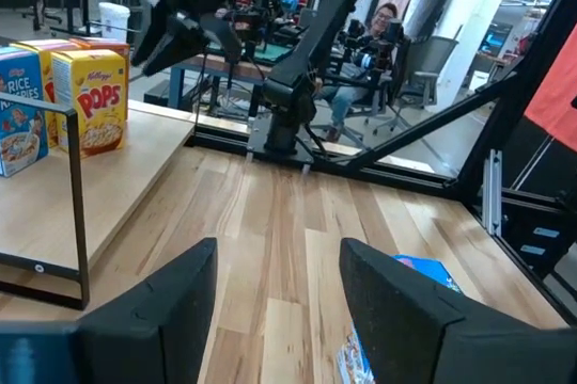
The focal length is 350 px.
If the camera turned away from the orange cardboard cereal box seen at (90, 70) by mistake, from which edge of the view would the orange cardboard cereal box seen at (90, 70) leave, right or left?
Left
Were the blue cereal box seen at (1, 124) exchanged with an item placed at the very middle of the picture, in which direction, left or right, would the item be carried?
Left
